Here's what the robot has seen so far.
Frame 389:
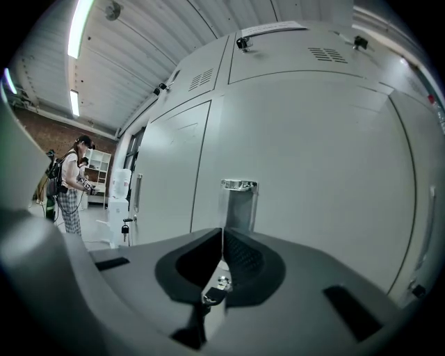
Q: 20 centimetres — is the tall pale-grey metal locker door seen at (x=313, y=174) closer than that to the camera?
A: yes
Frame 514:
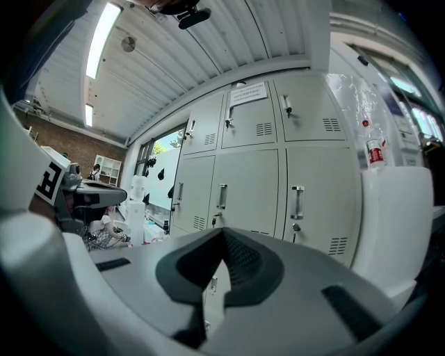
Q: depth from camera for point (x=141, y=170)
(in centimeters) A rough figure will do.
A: 285 centimetres
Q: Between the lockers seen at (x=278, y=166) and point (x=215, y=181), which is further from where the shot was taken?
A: point (x=215, y=181)
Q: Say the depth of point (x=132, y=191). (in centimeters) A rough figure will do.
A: 151 centimetres
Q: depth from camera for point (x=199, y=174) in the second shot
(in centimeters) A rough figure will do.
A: 55 centimetres
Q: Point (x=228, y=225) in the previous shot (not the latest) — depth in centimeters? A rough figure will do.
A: 12 centimetres
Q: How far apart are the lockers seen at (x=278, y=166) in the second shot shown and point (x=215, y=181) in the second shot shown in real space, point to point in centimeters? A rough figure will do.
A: 28 centimetres
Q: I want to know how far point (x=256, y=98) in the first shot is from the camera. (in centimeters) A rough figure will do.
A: 12 centimetres
